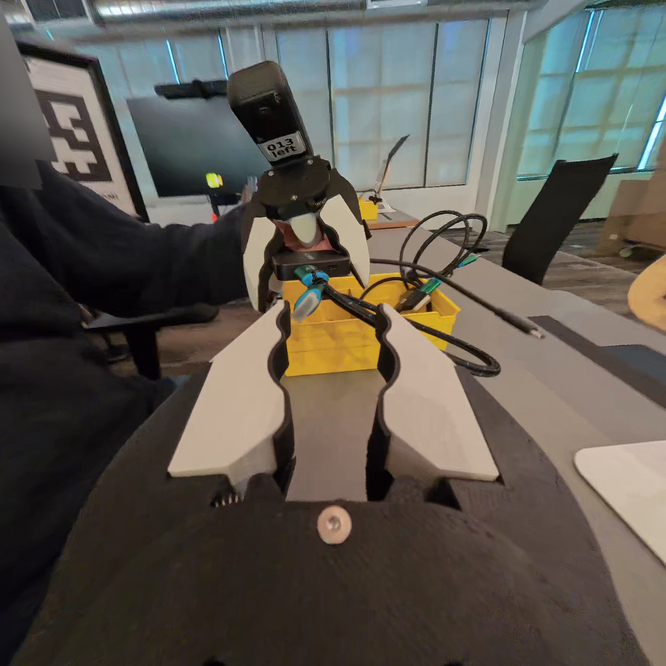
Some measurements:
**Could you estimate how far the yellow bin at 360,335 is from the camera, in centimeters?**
42.5

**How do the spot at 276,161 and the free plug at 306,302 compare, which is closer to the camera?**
free plug at 306,302

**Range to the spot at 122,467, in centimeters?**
6.2

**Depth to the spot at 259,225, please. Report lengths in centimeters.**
26.3

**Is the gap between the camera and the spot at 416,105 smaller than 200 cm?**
no

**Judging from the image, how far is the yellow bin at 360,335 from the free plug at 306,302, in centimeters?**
28.3

